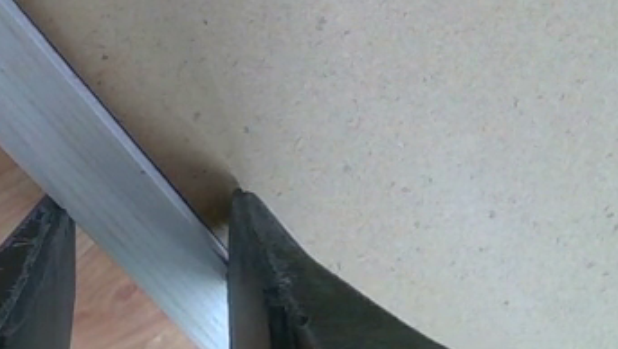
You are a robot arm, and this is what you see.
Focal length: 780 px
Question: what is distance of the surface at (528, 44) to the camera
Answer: Approx. 16.7 cm

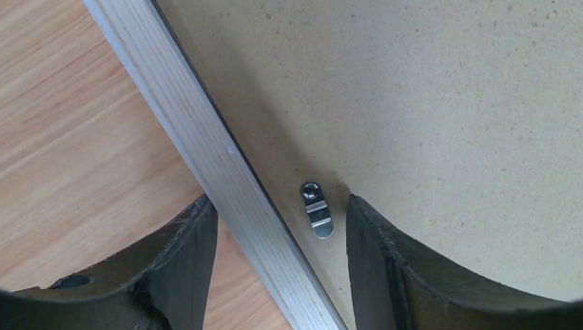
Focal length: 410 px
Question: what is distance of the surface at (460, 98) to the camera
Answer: Approx. 15.1 cm

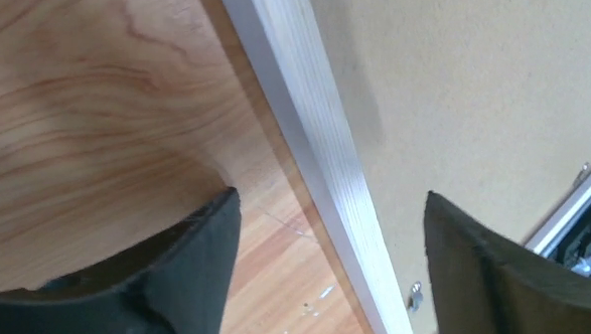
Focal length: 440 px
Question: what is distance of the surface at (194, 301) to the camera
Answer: Approx. 10.1 cm

